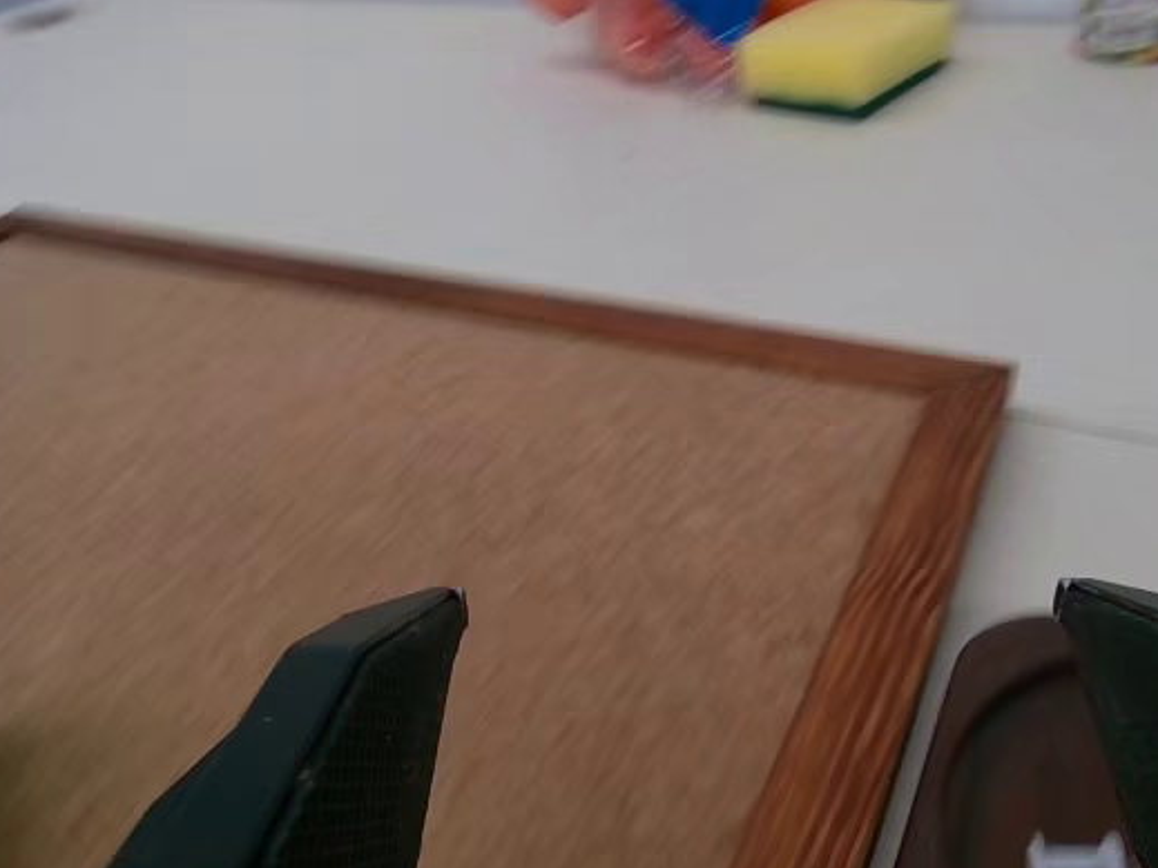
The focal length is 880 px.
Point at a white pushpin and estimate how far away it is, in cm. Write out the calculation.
Pixel: (1085, 866)
Edge pixels: (1027, 866), (1127, 866)
Size in pixels = 1127 - 1027 = 100 px
True size: about 1.6 cm
Distance = focal length * true size / size in pixels = 880 * 1.6 / 100 = 14.1 cm
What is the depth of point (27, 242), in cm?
40.3
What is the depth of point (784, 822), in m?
0.16
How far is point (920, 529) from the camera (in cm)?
20.7
